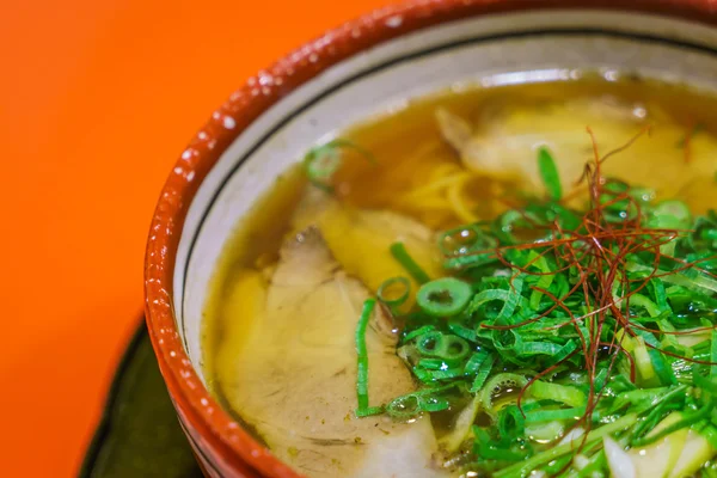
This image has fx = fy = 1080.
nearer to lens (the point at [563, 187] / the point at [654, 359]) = the point at [654, 359]
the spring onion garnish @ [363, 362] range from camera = 252 mm
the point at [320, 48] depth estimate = 282 mm
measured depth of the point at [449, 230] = 287 mm
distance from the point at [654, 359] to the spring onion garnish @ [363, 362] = 65 mm
